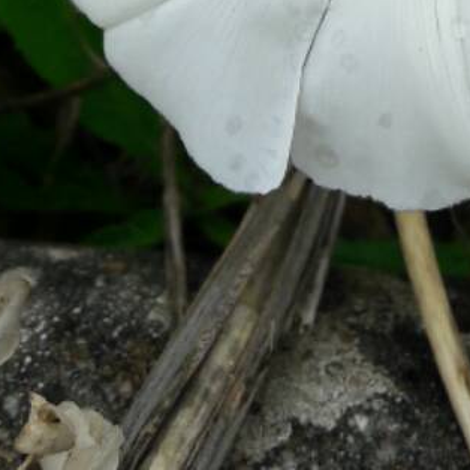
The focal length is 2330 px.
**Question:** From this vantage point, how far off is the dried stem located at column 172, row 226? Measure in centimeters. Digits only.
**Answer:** 20.4

